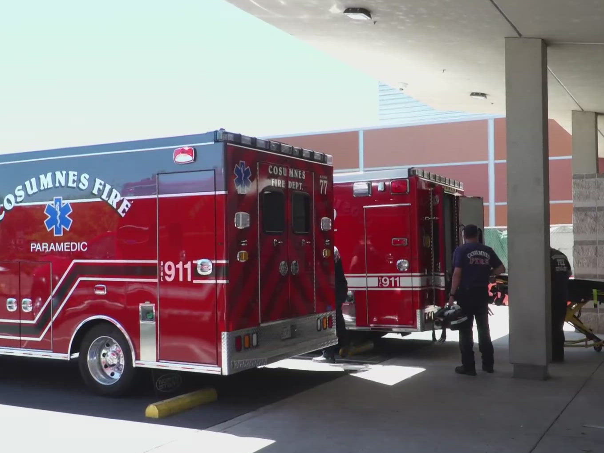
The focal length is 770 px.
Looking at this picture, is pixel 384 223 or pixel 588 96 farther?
pixel 588 96

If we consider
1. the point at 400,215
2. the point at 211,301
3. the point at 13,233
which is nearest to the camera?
the point at 211,301

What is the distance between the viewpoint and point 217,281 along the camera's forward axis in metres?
7.69

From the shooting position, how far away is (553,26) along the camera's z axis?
358 inches

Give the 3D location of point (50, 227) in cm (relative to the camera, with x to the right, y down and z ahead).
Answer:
(-293, 1, 886)

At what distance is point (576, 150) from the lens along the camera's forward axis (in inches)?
600

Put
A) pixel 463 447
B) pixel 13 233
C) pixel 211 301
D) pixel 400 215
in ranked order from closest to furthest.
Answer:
pixel 463 447
pixel 211 301
pixel 13 233
pixel 400 215

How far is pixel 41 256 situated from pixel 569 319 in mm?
7552

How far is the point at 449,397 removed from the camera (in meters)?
8.41

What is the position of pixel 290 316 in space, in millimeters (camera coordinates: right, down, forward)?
(-132, 1020, 8709)

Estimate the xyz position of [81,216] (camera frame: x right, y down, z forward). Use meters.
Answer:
(-2.50, -0.11, 8.62)

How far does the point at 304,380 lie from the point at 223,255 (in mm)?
2690

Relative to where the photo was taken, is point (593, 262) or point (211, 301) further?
point (593, 262)

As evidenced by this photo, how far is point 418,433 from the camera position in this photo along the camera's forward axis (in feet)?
22.6

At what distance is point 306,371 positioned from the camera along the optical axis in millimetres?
10291

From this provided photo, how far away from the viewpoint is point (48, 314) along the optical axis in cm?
878

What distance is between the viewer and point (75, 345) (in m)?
8.66

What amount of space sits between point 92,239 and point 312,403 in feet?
9.92

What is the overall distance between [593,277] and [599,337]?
1.29 metres

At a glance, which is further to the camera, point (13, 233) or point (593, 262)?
point (593, 262)

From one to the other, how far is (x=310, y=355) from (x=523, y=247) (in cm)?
384

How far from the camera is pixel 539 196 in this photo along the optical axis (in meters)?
9.33

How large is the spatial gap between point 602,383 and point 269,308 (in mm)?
4156
